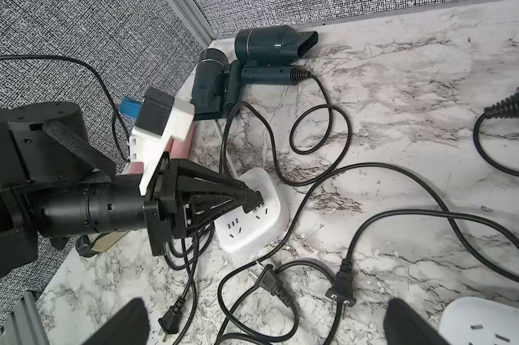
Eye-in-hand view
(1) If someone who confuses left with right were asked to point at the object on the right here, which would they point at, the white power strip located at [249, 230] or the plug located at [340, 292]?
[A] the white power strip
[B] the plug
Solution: [A]
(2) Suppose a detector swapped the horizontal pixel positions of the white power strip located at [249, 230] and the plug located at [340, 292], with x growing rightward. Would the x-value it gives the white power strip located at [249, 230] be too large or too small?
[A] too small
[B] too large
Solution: [B]
